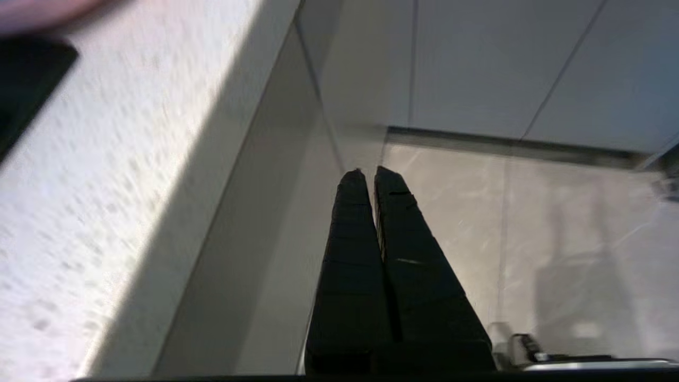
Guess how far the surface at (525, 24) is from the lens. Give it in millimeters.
Somewhere near 658 millimeters.
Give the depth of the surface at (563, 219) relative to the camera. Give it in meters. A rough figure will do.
Estimated at 0.95 meters.
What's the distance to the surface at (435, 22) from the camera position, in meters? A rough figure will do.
It's 0.70 meters away.
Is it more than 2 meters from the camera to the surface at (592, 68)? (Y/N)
N
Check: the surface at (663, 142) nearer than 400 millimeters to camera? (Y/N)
N
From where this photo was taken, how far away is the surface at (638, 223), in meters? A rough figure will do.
0.92 meters from the camera.
